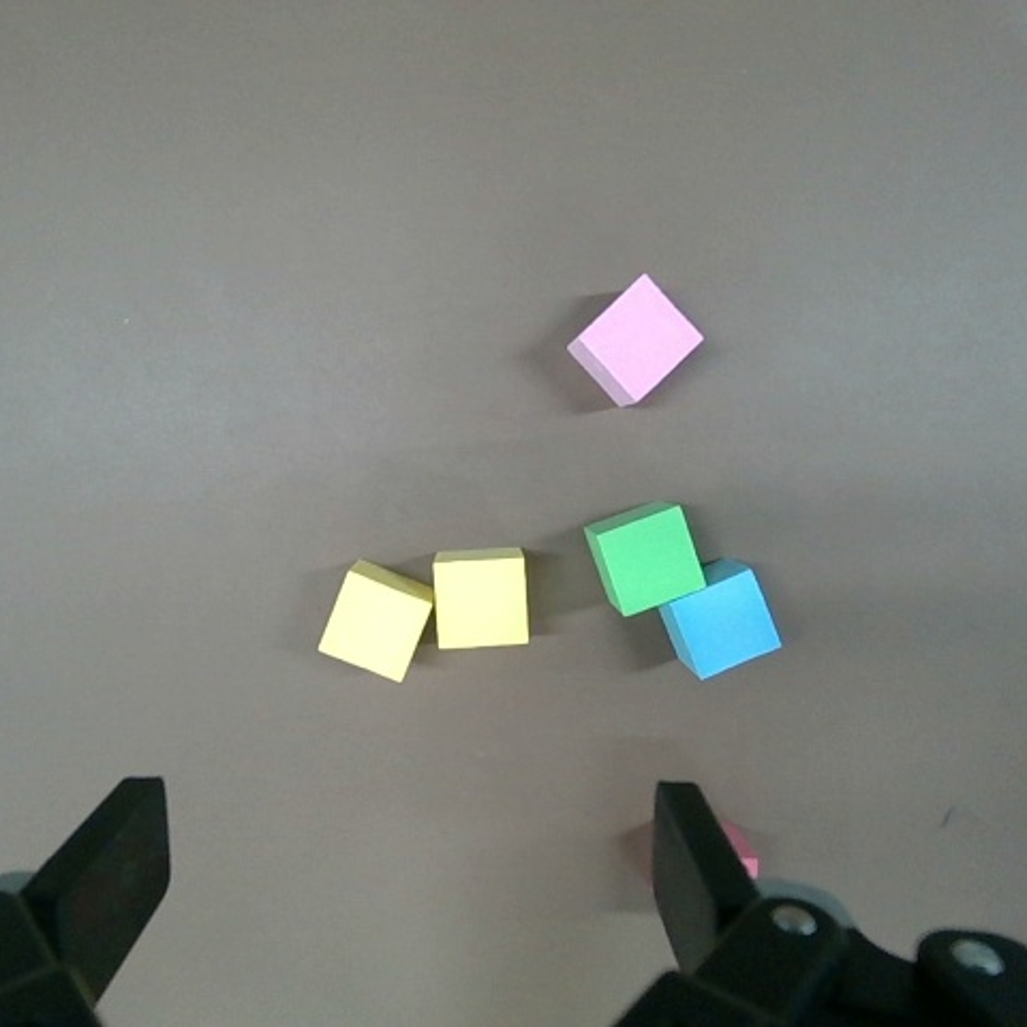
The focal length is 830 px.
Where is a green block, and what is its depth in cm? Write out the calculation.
Position in the image: (649, 565)
Opposite edges: (630, 510), (661, 603)
Span in pixels = sqrt((661 - 630)^2 + (603 - 510)^2) = 98 px
Real span: about 6.8 cm
Distance = focal length * real span / span in pixels = 830 * 6.8 / 98 = 57.6 cm
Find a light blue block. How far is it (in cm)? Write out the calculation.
Position in the image: (719, 625)
Opposite edges: (704, 587), (736, 664)
Span in pixels = sqrt((736 - 704)^2 + (664 - 587)^2) = 83 px
Real span: about 5.9 cm
Distance = focal length * real span / span in pixels = 830 * 5.9 / 83 = 59.0 cm
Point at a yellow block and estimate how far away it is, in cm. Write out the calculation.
Position in the image: (478, 583)
Opposite edges: (478, 551), (484, 645)
Span in pixels = sqrt((484 - 478)^2 + (645 - 551)^2) = 94 px
Real span: about 6.5 cm
Distance = focal length * real span / span in pixels = 830 * 6.5 / 94 = 57.4 cm
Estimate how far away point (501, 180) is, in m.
0.604
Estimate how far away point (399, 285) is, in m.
0.611
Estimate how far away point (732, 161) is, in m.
0.603
